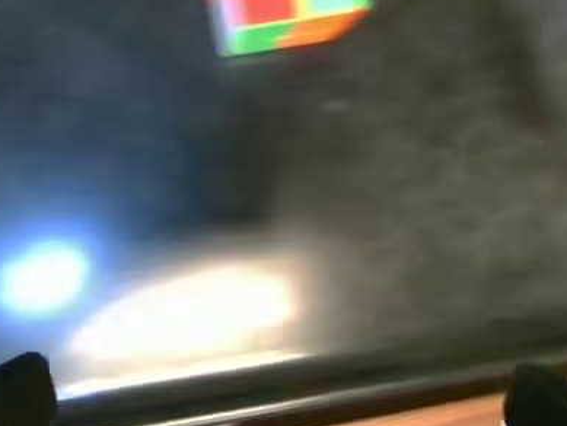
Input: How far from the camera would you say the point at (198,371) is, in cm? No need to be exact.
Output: 23 cm
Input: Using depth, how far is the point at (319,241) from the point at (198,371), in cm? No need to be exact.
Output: 9 cm
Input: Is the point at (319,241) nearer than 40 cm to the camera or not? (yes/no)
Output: yes
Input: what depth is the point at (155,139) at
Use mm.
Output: 217 mm
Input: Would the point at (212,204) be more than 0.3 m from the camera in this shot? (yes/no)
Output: no
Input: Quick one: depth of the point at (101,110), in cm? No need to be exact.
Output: 21 cm
